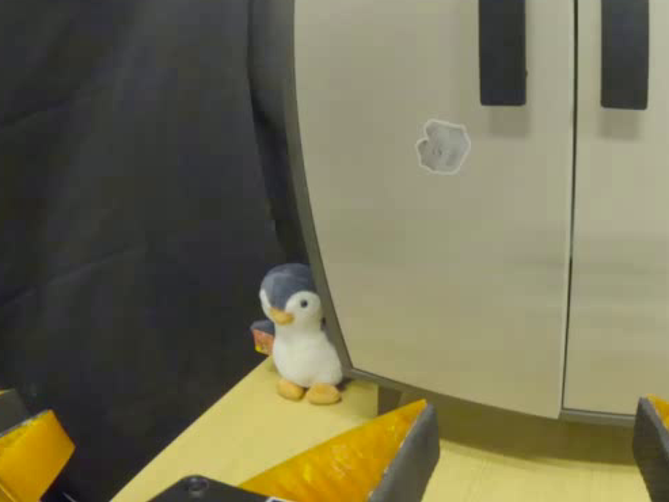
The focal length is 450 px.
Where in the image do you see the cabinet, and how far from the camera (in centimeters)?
(593, 149), 24.1 centimeters

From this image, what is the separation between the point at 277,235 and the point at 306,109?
84.3 centimetres

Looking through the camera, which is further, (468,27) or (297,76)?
(297,76)

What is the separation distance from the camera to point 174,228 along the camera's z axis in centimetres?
107.9

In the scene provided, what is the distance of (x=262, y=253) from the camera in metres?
1.214

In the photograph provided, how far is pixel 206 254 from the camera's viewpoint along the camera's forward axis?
1143mm

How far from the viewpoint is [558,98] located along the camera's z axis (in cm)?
24.2

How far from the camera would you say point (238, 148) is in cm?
111.1

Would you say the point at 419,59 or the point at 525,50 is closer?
the point at 525,50

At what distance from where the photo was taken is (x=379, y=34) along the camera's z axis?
12.23 inches

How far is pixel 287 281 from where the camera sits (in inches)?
26.13

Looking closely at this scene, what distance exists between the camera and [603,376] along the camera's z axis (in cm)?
31.5

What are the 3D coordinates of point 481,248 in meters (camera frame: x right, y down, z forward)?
(0.117, -0.002, 0.334)

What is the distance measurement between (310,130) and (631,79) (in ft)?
0.918

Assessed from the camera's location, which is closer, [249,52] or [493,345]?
[493,345]

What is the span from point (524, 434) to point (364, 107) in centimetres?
46.2

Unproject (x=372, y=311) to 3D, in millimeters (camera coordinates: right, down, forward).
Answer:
(38, 70, 449)

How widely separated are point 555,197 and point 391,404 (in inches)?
16.38
